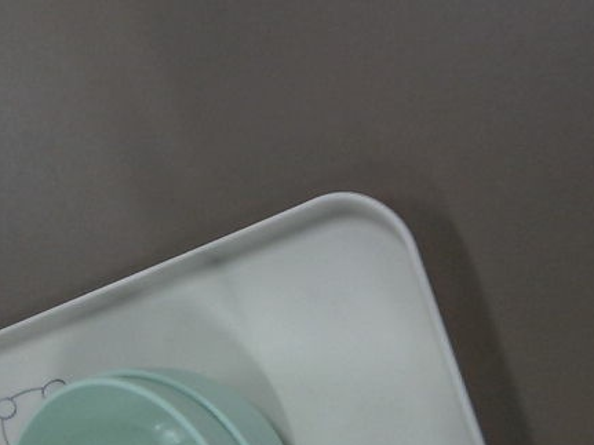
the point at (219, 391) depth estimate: 28.2 centimetres.
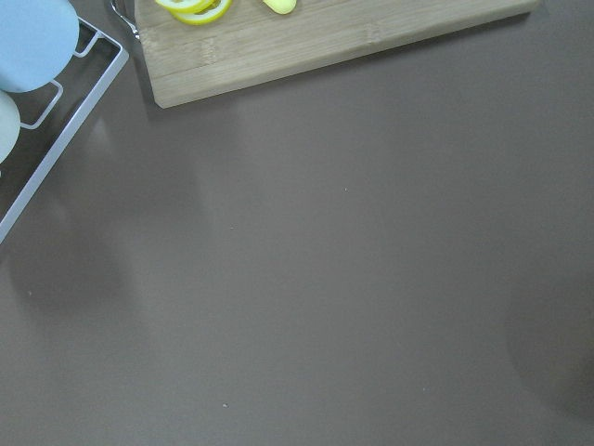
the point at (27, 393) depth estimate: 35.4 centimetres.
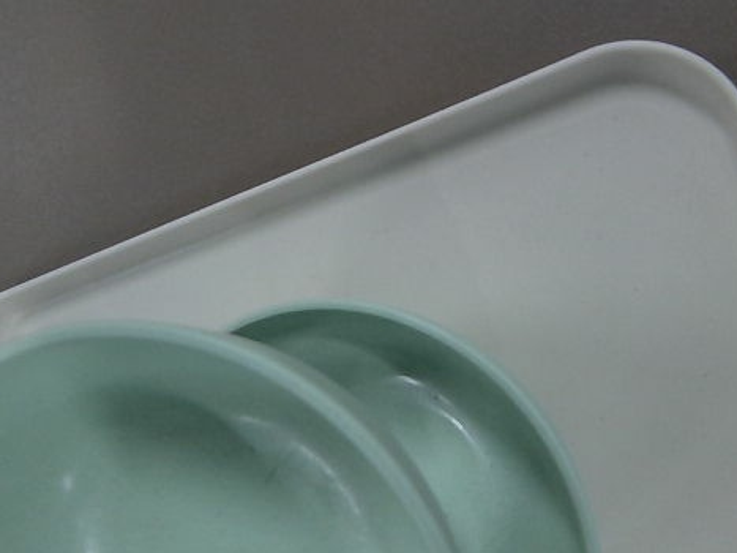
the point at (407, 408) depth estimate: 23.0 centimetres.
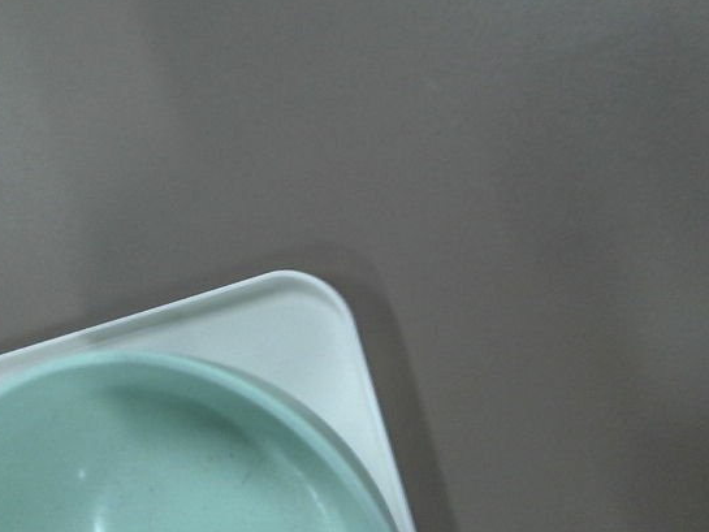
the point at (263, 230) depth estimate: 29.9 centimetres.
